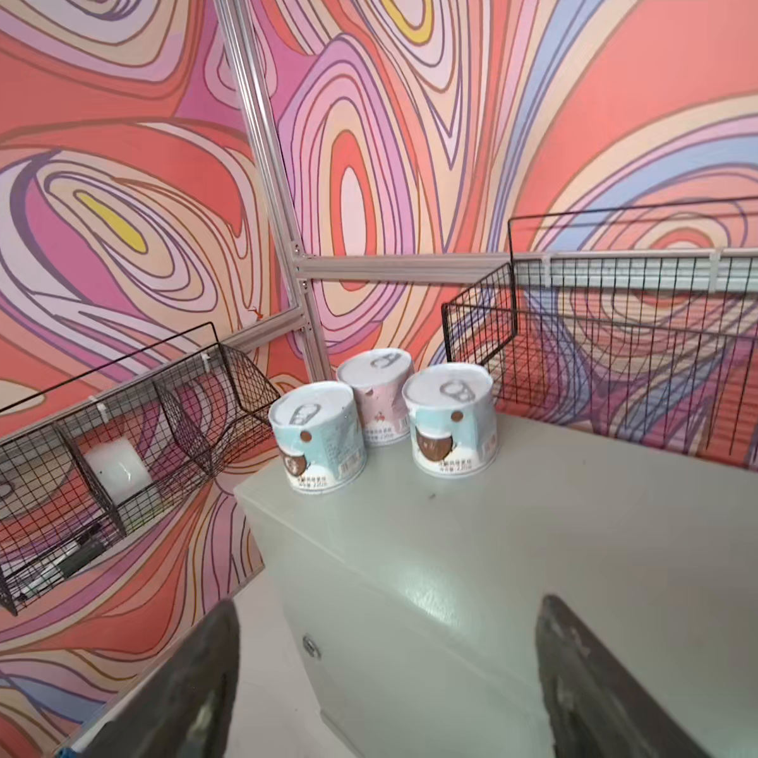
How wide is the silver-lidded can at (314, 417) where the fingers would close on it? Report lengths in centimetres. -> about 6.9 cm
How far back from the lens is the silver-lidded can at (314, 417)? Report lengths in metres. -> about 0.351 m
